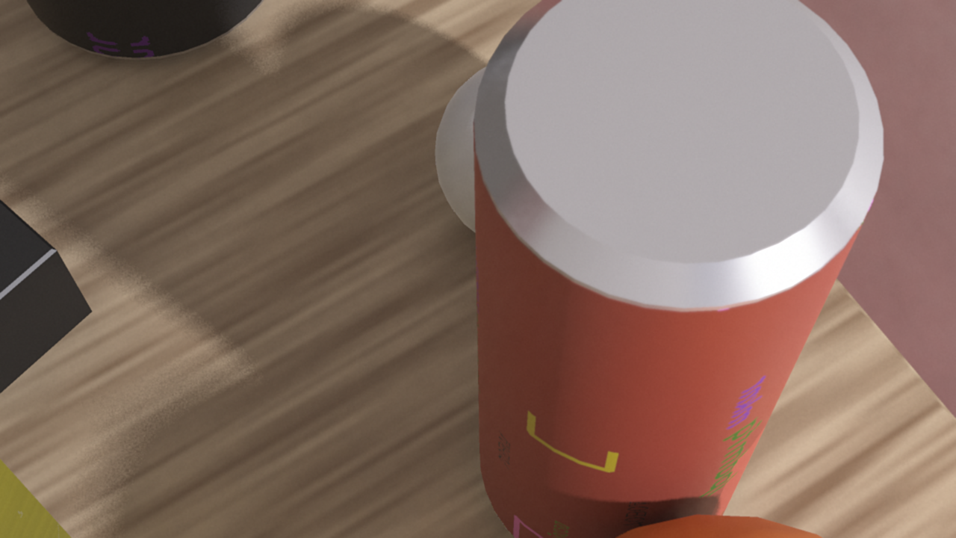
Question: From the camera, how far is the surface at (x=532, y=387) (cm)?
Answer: 21.4 cm

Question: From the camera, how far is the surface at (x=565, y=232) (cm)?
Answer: 17.5 cm

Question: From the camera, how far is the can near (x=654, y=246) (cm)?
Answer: 17.3 cm

